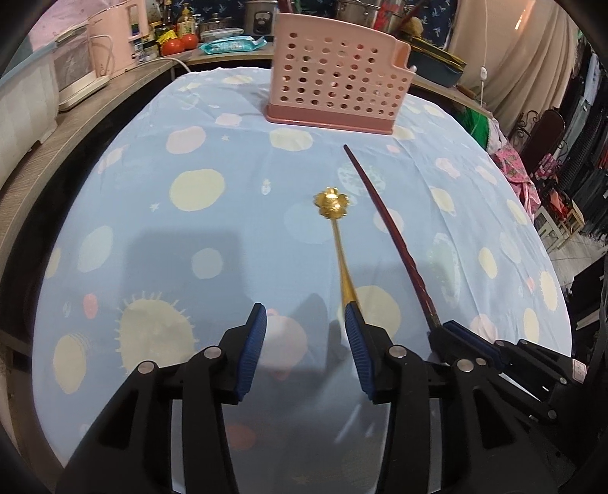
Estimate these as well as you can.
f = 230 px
Is the point at column 279, row 436 located more distant from the camera compared to the point at column 266, row 150? Answer yes or no.
No
For the point at column 361, row 433 and the point at column 325, row 166, whose distance to the camera is larger?
point at column 325, row 166
Work out how far the point at column 404, row 358 is from the camera's viewpoint. (in cm)
7.2
